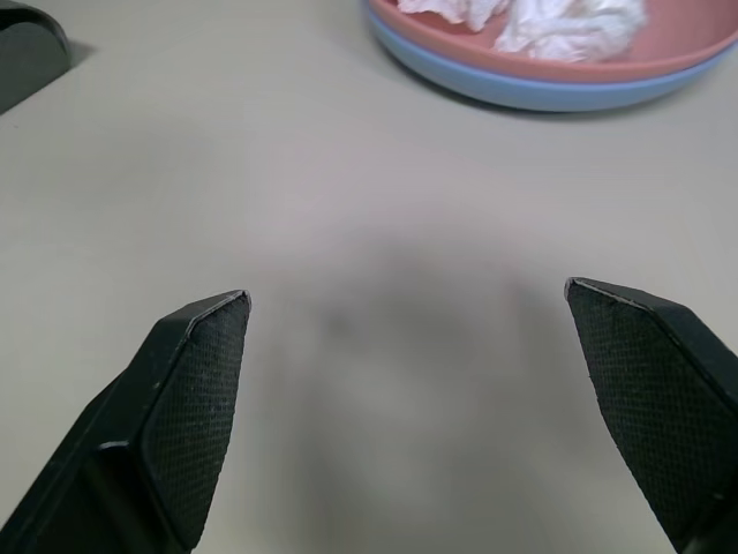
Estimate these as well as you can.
1. From the camera, how far is the point at x=346, y=345?
0.142 m
2. The point at x=426, y=28 is how far from the point at x=303, y=488?
0.178 m
3. Distance between the point at x=445, y=319 and the point at x=684, y=420 please
0.084 m
4. quick q: the point at x=684, y=420 under 0.1 m from the cam?
Yes
5. Need to know if the point at x=426, y=28 is further from the camera than the point at x=349, y=492.
Yes
6. How far into the scene is the point at x=445, y=319, counting from the camera?
0.145 m
